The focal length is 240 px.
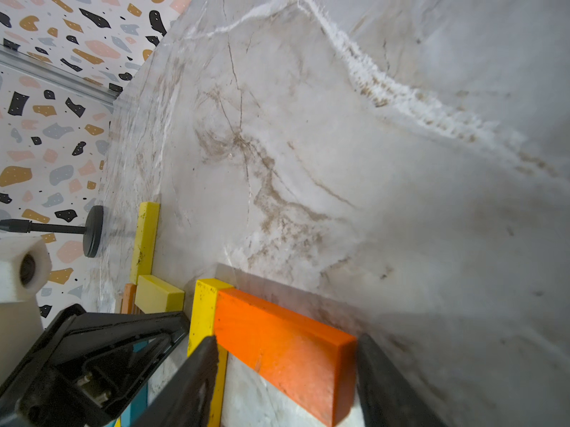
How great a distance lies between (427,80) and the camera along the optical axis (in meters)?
0.093

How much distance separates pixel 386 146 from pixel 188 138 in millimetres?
217

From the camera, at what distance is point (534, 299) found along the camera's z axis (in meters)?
0.066

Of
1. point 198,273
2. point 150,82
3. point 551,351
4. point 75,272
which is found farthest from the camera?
point 75,272

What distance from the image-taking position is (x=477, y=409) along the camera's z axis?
7.1cm

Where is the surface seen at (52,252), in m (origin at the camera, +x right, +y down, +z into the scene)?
(-0.606, 0.094, 0.632)

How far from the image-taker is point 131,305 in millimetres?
280

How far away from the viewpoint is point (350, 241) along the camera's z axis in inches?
4.25

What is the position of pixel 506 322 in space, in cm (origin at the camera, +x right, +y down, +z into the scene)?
(6.5, 3.0, 6.9)

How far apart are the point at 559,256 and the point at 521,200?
0.016m

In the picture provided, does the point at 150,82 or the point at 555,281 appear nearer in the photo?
the point at 555,281

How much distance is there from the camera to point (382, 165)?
102 mm

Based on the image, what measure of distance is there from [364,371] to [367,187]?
6.7cm

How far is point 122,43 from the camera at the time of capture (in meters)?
0.478

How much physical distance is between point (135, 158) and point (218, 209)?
0.308m

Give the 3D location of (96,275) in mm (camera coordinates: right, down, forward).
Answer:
(-398, 123, 511)

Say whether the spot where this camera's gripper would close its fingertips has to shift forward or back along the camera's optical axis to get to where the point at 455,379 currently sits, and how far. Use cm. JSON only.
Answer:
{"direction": "back", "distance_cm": 2.0}

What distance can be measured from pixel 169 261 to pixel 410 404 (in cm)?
23.8

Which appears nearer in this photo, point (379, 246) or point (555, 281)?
point (555, 281)

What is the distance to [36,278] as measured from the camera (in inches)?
6.20

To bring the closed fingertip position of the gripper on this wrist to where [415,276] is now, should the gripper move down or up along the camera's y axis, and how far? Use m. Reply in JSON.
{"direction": "up", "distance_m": 0.028}

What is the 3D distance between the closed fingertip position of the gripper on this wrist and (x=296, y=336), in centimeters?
0.9

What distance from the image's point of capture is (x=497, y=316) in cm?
7.1

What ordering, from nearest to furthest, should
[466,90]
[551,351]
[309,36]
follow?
[551,351], [466,90], [309,36]

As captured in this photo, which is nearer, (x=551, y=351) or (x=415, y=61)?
(x=551, y=351)

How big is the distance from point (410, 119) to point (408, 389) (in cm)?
8.8

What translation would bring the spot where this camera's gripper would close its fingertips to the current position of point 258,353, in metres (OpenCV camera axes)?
(-0.015, 0.015, 0.024)
